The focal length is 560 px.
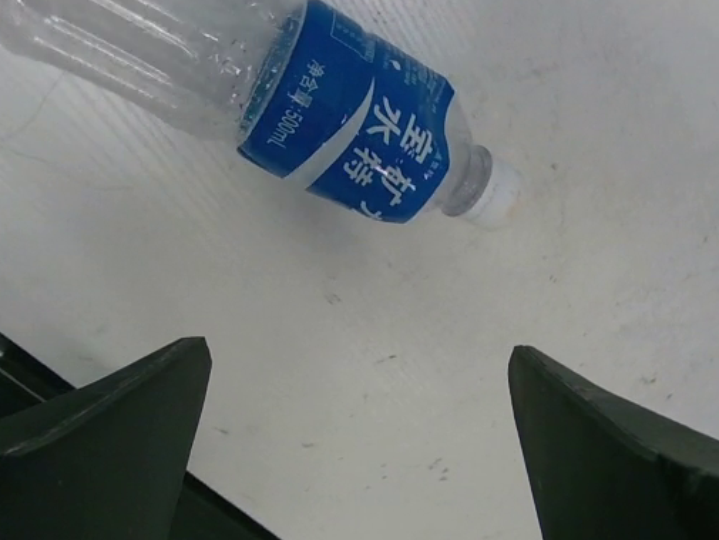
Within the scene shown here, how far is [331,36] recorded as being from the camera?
0.593 feet

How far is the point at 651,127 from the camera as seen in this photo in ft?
0.895

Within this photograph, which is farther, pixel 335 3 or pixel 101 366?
pixel 101 366

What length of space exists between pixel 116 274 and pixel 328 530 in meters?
0.230

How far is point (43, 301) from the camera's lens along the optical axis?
0.873 ft

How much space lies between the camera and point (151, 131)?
0.780 ft

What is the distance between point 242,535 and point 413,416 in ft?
0.462

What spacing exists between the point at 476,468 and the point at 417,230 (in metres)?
0.187

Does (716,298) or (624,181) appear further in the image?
(716,298)

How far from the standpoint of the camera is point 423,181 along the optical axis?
0.200m

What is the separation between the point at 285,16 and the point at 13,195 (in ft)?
0.452

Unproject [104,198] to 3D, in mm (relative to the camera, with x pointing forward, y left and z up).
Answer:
(248, 112, 31)

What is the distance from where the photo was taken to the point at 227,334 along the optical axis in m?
0.291

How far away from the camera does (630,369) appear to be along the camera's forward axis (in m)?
0.351

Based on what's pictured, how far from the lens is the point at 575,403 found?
96mm

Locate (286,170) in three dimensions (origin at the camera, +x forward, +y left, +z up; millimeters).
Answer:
(196, 25, 34)

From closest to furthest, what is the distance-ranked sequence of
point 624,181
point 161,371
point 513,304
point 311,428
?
1. point 161,371
2. point 624,181
3. point 513,304
4. point 311,428

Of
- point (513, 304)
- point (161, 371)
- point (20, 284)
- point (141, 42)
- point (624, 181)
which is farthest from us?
point (513, 304)

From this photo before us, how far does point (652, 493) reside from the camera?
0.225 feet

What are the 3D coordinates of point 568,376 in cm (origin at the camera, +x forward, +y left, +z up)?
(10.9, -4.2, -2.1)

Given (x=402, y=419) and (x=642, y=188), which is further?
(x=402, y=419)

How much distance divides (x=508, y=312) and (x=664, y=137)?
4.71 inches

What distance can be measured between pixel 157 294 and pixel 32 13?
0.126m
